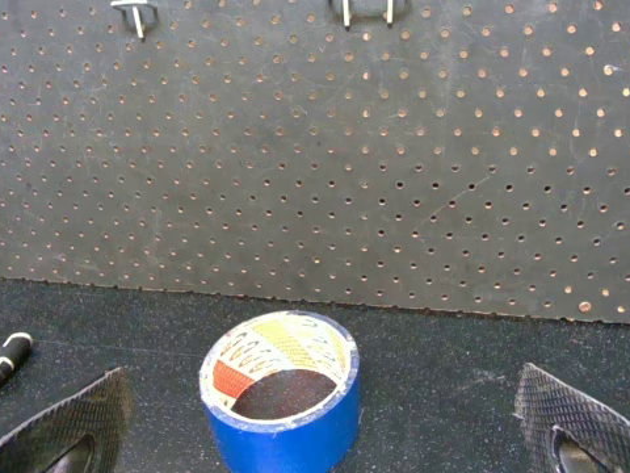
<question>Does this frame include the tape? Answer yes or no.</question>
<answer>yes</answer>
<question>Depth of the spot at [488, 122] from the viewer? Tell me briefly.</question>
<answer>Close to 28.9 cm.</answer>
